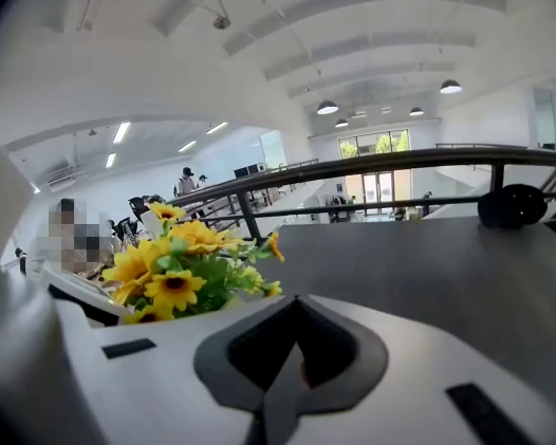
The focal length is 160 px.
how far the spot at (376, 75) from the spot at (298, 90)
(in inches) The distance is about 101.1 inches.
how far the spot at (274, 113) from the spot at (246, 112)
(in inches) The distance is about 51.4 inches.
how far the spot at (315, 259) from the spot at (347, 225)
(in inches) The distance is about 9.9 inches.
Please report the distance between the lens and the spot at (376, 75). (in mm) 3149 millimetres.
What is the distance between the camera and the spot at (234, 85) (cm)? About 270.7 centimetres from the camera.
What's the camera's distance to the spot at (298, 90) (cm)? Roughly 438.1 centimetres.
